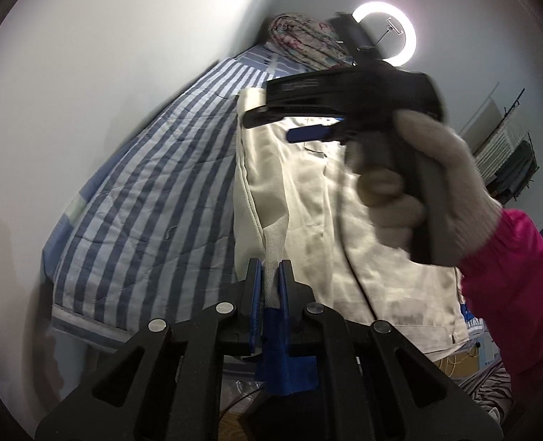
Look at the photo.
Measure the straight-line distance from the rolled floral quilt near (x=303, y=44) to the spot at (x=173, y=318). Reply in plain English. -> The distance from the rolled floral quilt near (x=303, y=44) to the spot at (x=173, y=318) is 130.0 centimetres.
Where along the depth axis is the spot at (x=384, y=287), counting from the camera? Reply in plain English. -> From where the picture was taken, the spot at (x=384, y=287) is about 26.3 centimetres away.
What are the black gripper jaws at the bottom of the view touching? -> The edge of the cream-coloured fabric
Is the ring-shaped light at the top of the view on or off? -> The ring-shaped light is on.
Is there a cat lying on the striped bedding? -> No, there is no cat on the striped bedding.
Compared with the striped bed near (x=150, y=206), is the rolled floral quilt near (x=303, y=44) closer to the camera? (Y/N) -> N
